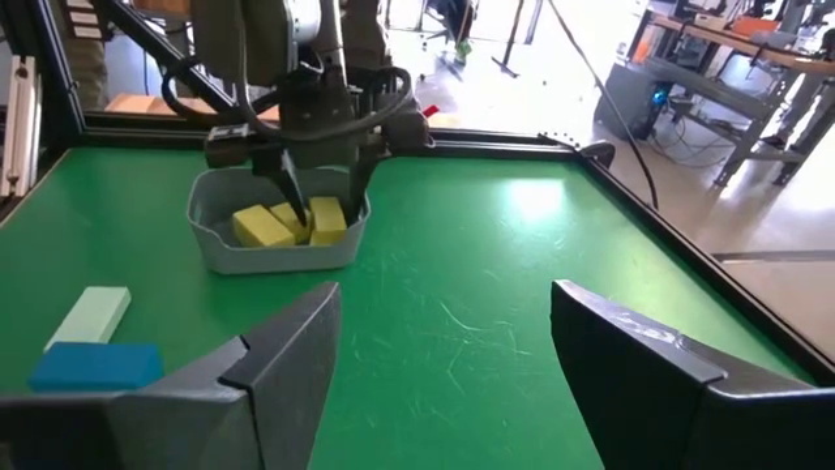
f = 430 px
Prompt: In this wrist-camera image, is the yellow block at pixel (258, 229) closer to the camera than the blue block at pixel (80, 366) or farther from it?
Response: Farther.

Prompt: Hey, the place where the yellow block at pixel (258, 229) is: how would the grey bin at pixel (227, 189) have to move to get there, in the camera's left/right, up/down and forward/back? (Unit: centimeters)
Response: Right 4.0 cm, then down 3.8 cm, then back 2.6 cm.

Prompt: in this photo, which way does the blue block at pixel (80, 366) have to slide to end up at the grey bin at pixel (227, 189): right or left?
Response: Right.

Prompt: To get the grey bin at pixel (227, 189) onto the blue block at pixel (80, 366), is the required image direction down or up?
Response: Down.

